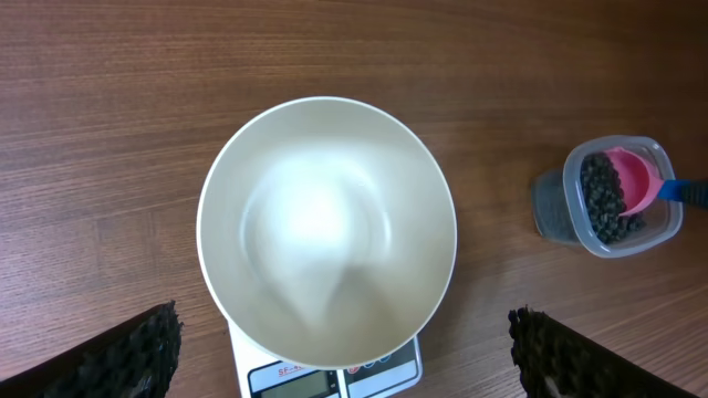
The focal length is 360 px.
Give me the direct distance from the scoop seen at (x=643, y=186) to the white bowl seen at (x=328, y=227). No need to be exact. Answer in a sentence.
I'd say 349 millimetres.

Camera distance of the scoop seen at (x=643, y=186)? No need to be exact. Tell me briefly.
Maybe 385 millimetres.

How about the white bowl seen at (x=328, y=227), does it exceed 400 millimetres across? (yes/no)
no

